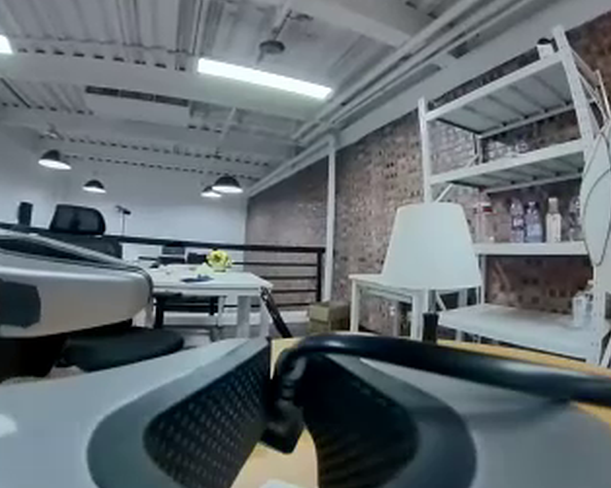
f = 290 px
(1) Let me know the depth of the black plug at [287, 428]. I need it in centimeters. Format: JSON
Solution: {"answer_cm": 11.2}
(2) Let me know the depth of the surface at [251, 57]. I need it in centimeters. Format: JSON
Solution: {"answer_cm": 239.2}
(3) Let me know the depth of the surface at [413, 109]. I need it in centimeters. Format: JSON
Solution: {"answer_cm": 235.3}
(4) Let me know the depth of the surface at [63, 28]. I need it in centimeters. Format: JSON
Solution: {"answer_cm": 164.4}
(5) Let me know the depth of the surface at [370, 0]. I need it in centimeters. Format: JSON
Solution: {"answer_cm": 149.7}
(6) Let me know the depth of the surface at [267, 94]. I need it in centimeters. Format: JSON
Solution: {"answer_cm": 284.8}
